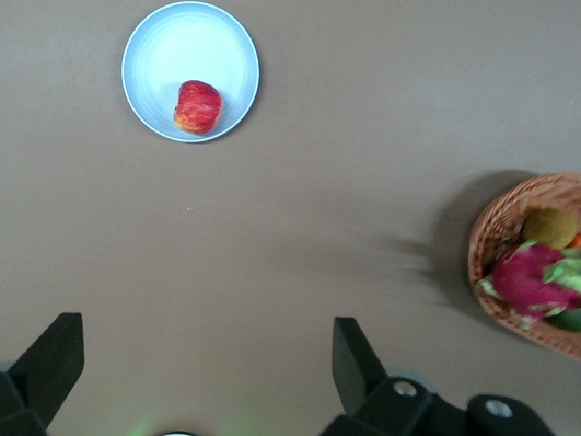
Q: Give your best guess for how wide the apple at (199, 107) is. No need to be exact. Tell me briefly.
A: Just about 59 millimeters.
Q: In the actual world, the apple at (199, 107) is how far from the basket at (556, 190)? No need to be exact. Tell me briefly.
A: Approximately 532 millimeters.
